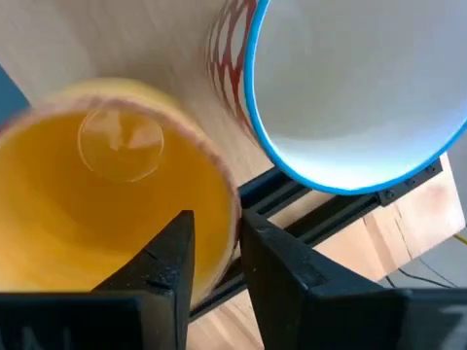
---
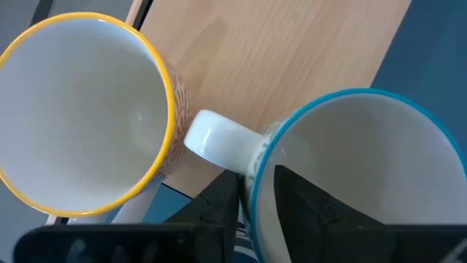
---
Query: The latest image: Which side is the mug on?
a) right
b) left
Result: a
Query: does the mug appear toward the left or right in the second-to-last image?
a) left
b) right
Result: a
